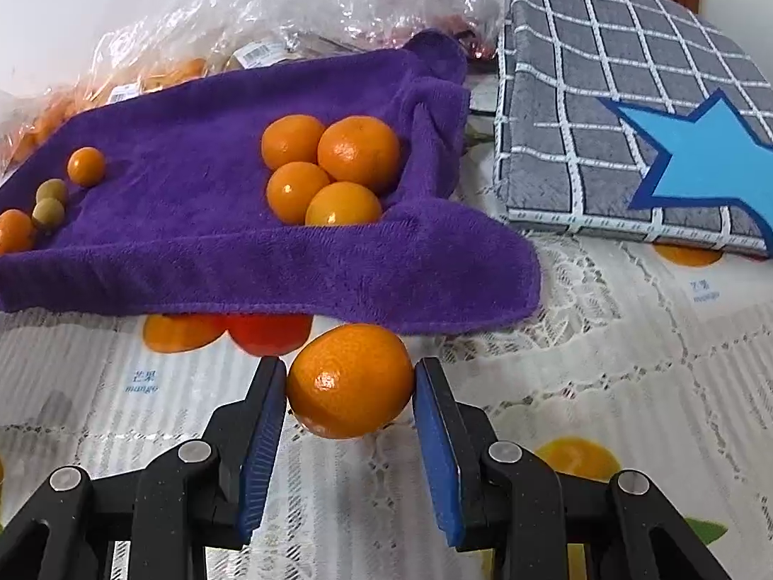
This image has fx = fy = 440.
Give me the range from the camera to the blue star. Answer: 0.203 meters
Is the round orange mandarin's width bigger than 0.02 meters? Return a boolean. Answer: True
